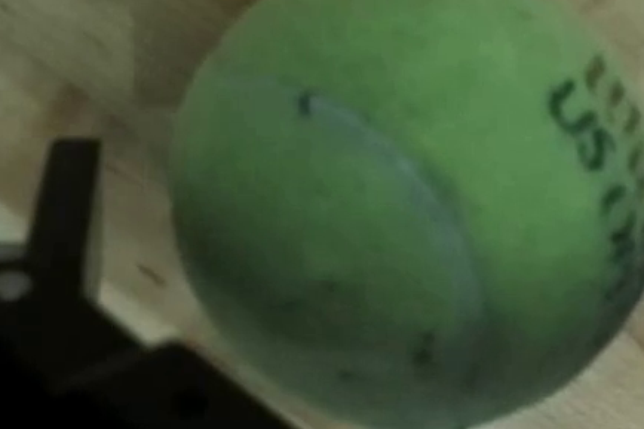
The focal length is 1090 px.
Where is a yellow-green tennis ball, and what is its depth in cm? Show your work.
Position in the image: (417, 199)
Edges: (201, 70), (628, 313)
Span in pixels = sqrt((628 - 201)**2 + (313 - 70)**2) = 491 px
True span ~ 6.0 cm
Depth = focal length * true span / span in pixels = 1090 * 6.0 / 491 = 13.3 cm
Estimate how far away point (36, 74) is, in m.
0.18
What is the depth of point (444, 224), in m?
0.12
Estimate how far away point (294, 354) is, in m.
0.13
